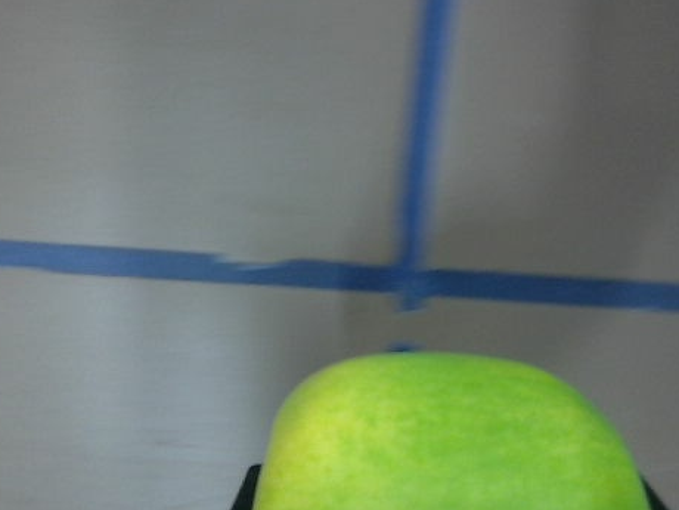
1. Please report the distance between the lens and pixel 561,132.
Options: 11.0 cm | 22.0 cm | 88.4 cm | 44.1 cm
22.0 cm
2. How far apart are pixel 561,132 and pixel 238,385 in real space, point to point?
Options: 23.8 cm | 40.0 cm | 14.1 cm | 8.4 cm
14.1 cm
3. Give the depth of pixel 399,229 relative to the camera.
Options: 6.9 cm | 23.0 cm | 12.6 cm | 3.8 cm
23.0 cm
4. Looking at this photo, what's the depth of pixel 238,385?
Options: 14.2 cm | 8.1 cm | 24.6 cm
24.6 cm
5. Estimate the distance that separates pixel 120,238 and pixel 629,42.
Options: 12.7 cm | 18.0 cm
18.0 cm
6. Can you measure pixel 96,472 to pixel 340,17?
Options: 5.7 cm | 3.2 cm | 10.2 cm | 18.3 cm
18.3 cm
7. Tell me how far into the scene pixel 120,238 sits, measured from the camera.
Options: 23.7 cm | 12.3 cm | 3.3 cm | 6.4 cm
23.7 cm
